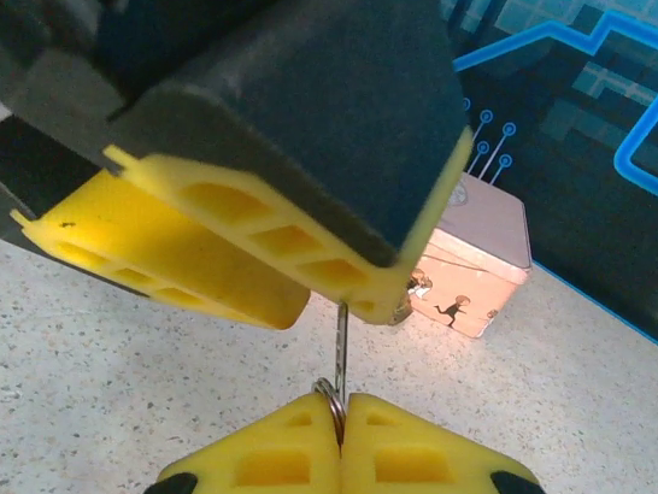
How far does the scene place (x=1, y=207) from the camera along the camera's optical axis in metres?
0.090

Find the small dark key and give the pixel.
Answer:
(341, 339)

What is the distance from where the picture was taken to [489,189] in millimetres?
526

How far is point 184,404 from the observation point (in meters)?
0.281

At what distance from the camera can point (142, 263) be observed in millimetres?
96

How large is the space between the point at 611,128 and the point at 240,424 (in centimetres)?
55.6

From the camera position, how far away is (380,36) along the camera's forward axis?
0.063 metres

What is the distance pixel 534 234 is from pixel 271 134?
67.9cm

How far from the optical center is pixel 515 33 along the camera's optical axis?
61.1 cm

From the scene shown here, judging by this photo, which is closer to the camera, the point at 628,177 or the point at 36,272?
the point at 36,272

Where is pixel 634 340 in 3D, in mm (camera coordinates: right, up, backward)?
(363, -111, -551)

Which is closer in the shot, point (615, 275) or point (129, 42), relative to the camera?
point (129, 42)

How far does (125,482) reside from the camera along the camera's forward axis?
235 millimetres

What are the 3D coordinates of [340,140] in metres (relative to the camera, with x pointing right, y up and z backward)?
(0.001, 0.013, -0.056)

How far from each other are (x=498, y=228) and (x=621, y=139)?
262 millimetres

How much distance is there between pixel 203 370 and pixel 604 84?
0.565m

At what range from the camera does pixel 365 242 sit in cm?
6.1

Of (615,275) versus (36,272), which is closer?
(36,272)
